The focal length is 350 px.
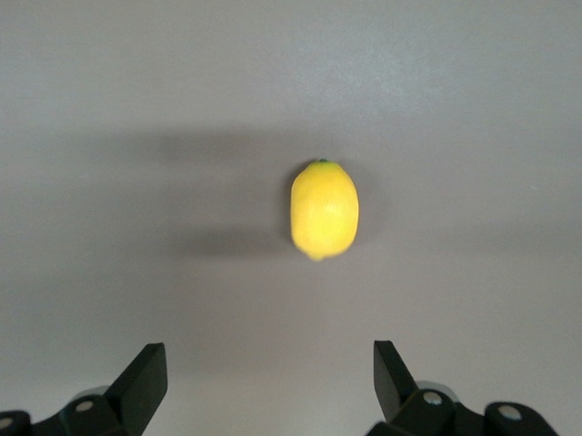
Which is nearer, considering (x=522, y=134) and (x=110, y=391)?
(x=110, y=391)

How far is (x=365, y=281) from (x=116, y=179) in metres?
0.261

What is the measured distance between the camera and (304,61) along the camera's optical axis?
11.60 inches

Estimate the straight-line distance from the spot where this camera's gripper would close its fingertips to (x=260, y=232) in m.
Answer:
0.188

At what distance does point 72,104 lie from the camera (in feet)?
1.010

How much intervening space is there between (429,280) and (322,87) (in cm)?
21.7

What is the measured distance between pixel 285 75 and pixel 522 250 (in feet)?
0.932

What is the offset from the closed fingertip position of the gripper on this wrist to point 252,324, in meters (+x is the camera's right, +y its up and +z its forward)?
(-0.033, -0.054, 0.215)

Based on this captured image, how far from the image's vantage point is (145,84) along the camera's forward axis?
0.302 metres

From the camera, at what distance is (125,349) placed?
1.285 feet

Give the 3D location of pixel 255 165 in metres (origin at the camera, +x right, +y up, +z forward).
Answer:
(-0.035, 0.049, 0.324)

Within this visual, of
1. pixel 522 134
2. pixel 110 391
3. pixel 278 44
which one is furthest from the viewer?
pixel 522 134

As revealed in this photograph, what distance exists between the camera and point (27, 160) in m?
0.324

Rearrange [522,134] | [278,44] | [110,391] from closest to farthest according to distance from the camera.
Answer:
[110,391] → [278,44] → [522,134]

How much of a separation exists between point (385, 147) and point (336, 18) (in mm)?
114

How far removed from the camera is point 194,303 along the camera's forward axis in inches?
14.62

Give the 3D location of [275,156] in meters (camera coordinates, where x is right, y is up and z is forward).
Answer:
(-0.016, 0.057, 0.321)

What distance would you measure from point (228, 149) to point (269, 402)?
0.976ft

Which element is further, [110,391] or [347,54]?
[347,54]

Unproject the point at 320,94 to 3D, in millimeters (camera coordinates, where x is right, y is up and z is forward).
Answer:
(23, 108, 303)

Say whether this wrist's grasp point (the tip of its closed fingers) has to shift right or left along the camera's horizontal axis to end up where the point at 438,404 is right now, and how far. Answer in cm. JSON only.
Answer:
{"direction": "right", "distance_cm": 5.2}

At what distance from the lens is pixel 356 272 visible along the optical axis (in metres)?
0.357

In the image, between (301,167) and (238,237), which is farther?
(238,237)

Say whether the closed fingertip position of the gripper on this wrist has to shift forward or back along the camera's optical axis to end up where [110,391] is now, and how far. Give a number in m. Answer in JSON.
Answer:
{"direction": "back", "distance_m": 0.049}

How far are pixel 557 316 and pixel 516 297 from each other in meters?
0.055

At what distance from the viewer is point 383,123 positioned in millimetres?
310

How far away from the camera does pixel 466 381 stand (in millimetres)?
400
